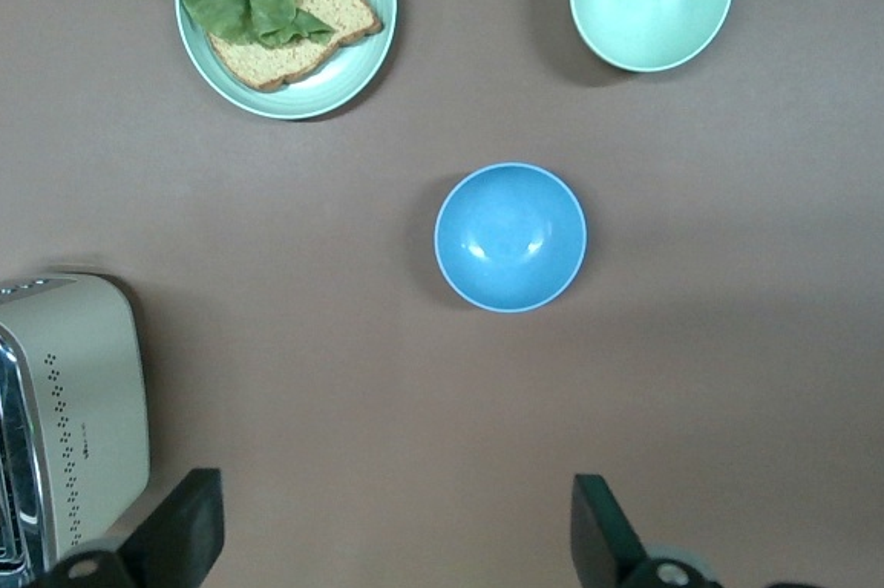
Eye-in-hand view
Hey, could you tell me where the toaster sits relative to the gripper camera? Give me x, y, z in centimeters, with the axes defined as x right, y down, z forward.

[-30.4, 10.7, 45.6]

